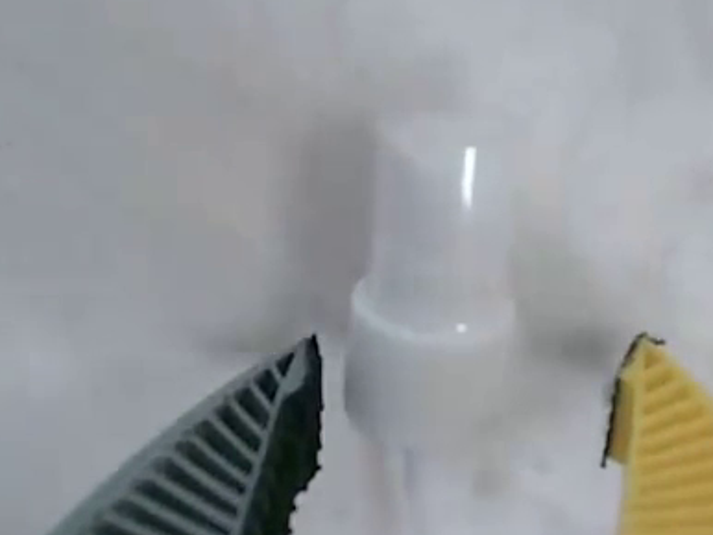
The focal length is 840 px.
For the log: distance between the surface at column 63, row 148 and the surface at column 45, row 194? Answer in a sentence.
A straight line from the surface at column 63, row 148 to the surface at column 45, row 194 would be 0.8 centimetres long.
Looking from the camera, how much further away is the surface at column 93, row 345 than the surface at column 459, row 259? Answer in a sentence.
Depth-wise, the surface at column 93, row 345 exceeds the surface at column 459, row 259 by 2.5 centimetres.
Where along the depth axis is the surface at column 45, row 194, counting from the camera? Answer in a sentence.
The distance between the lens and the surface at column 45, row 194 is 12.7 centimetres.
